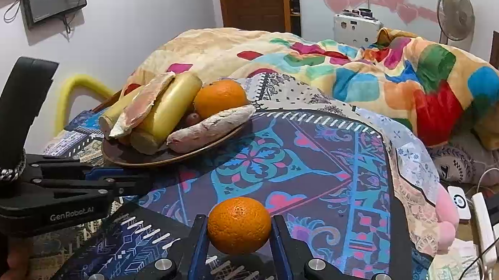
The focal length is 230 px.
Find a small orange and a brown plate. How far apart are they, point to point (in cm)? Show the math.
Small orange: at (238, 224), depth ≈ 10.3 cm
Brown plate: at (119, 154), depth ≈ 23.5 cm
Offset across the image ≈ 14.3 cm
Depth offset = 23.5 - 10.3 = 13.2 cm
Distance = sqrt(offset across the image^2 + depth offset^2) = sqrt(14.3^2 + 13.2^2) = 19.5 cm
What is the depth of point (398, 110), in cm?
38.3
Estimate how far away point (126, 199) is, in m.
0.192
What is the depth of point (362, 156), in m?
0.200
